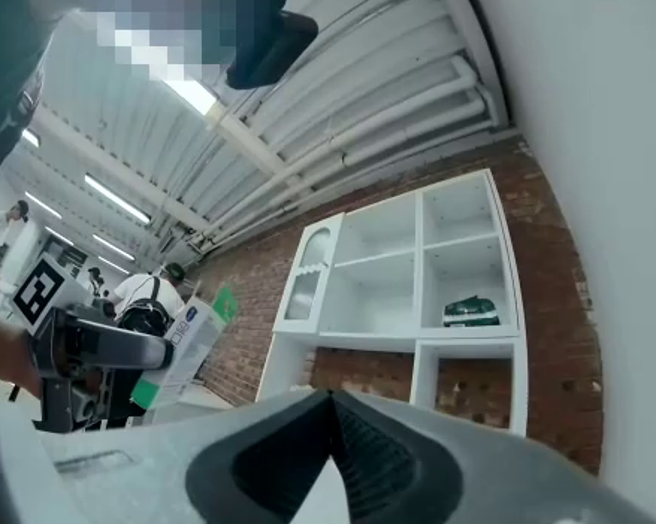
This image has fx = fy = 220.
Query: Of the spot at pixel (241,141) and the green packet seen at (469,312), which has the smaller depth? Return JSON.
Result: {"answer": "green packet seen at (469,312)"}
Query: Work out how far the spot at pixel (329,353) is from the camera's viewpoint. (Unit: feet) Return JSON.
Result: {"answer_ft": 4.0}
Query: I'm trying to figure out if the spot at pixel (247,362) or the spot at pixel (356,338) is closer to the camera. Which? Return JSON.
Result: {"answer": "spot at pixel (356,338)"}
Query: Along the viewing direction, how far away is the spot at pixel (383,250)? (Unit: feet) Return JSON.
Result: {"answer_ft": 4.2}
